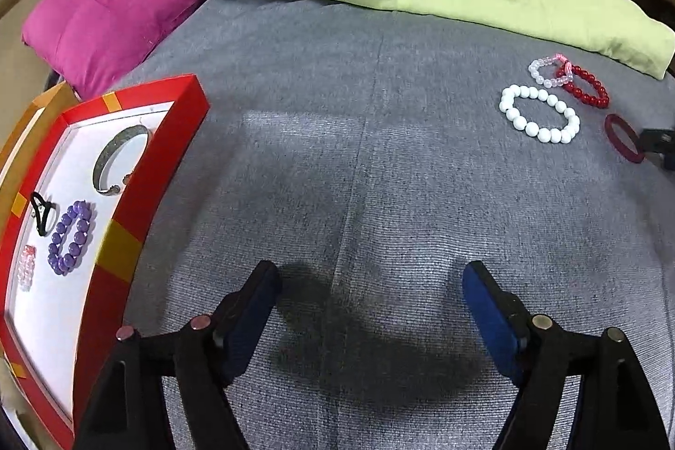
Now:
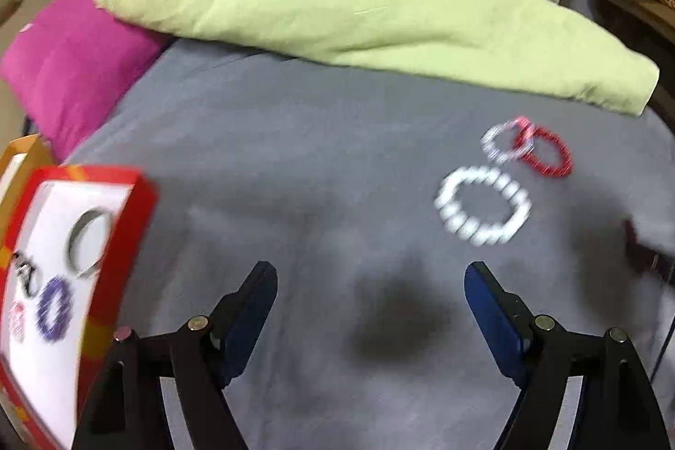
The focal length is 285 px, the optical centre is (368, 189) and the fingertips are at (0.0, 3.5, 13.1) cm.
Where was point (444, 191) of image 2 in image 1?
[505, 99]
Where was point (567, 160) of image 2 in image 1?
[603, 95]
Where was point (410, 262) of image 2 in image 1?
[485, 153]
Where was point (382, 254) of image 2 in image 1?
[457, 146]
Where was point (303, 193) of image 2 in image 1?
[371, 98]
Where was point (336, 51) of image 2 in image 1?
out of view
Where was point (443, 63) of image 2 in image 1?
[480, 10]
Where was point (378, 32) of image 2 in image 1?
out of view
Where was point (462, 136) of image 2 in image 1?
[510, 63]
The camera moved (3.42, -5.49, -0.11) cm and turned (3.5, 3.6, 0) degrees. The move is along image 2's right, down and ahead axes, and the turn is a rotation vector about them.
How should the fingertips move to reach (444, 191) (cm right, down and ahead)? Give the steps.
In image 1: (505, 99)
Lens distortion: too large to triangulate
Estimated depth ≈ 19.4 cm
Right of the camera = (x − centre x) × depth / focal length = (444 − 368) × 19.4 / 285 = 5.2 cm
Down from the camera = (y − centre y) × depth / focal length = (191 − 189) × 19.4 / 285 = 0.1 cm
From the fingertips = (right, down, depth) − fingertips = (5.2, 0.1, 19.4) − (0.0, 3.5, 13.1) = (5.2, -3.4, 6.3) cm
Would the fingertips close on that exact spot? no
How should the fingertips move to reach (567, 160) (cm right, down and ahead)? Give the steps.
In image 1: (603, 95)
Lens distortion: too large to triangulate
Estimated depth ≈ 22.0 cm
Right of the camera ≈ 18.8 cm
Down from the camera ≈ -2.8 cm
From the fingertips = (right, down, depth) − fingertips = (18.8, -2.8, 22.0) − (0.0, 3.5, 13.1) = (18.8, -6.3, 8.9) cm
Would the fingertips close on that exact spot? no
